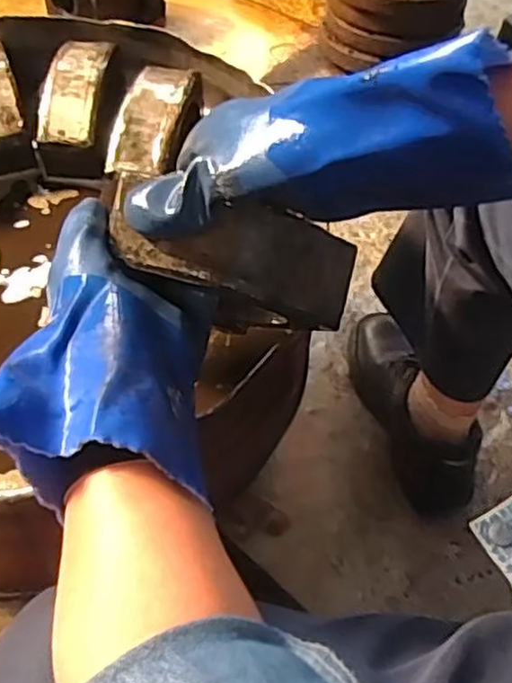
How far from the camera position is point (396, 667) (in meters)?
0.351

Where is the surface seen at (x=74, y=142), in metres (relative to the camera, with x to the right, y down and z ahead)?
(-0.190, -0.206, 0.700)

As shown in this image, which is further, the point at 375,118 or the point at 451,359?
the point at 451,359

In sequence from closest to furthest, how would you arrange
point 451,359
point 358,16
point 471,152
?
1. point 471,152
2. point 451,359
3. point 358,16

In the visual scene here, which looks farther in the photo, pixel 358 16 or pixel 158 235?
pixel 358 16

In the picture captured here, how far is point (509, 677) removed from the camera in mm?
382

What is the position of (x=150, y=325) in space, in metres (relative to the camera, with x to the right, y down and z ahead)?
(-0.058, -0.009, 0.372)

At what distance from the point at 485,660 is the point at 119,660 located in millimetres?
224

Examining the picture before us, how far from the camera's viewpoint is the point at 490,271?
2.082 feet

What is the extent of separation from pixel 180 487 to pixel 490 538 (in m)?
0.243

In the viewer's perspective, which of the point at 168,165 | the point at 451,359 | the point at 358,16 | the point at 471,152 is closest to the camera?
the point at 471,152

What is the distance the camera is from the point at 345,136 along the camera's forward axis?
352 mm

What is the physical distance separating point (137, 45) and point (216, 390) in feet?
1.432

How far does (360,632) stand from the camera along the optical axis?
362mm

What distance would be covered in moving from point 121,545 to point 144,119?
0.513m

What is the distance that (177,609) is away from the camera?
26.2 centimetres

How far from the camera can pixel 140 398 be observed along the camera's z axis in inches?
12.75

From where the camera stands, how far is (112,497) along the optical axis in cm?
29.6

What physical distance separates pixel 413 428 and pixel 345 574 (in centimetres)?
19.0

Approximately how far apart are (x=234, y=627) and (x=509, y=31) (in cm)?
145.1

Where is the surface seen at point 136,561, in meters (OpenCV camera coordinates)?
(-0.048, 0.087, 0.275)

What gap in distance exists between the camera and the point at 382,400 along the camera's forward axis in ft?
3.038

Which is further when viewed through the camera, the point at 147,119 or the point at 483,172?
the point at 147,119
